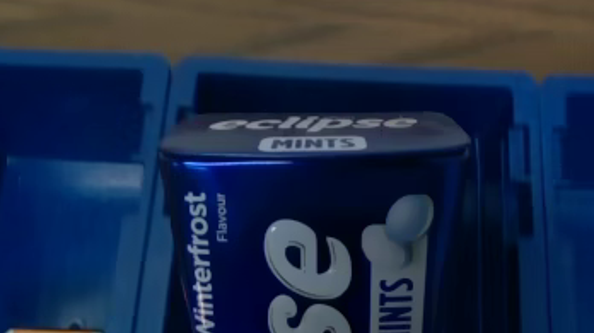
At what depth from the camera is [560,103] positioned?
5.79 inches

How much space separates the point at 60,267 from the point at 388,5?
17.7cm

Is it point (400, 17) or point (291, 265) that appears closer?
point (291, 265)

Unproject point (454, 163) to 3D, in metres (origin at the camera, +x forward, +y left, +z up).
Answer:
(0.067, -0.019, 0.000)

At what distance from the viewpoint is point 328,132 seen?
0.247ft

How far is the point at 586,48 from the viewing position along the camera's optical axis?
242 mm

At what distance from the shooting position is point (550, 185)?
0.14 m

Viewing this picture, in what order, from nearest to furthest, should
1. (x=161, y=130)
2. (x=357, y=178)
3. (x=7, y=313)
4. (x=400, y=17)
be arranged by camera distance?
(x=357, y=178), (x=161, y=130), (x=7, y=313), (x=400, y=17)

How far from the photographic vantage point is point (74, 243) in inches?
8.76

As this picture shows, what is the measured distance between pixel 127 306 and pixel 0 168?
120 millimetres

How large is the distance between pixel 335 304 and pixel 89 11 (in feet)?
0.78

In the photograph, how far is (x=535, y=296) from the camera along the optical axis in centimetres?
13.2

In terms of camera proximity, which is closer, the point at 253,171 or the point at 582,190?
the point at 253,171

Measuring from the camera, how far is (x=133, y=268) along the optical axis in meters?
0.14

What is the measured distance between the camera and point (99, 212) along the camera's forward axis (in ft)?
0.74

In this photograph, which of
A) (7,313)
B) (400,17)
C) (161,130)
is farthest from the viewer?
(400,17)

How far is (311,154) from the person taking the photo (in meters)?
0.07

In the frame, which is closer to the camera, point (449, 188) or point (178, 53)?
point (449, 188)

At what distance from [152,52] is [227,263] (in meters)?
0.20

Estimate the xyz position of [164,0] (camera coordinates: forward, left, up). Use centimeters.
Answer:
(26.4, 6.0, 7.6)

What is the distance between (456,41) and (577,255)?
105 millimetres

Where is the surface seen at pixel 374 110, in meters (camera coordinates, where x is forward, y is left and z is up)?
(0.163, -0.023, 0.016)

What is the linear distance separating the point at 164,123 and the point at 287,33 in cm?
11.6
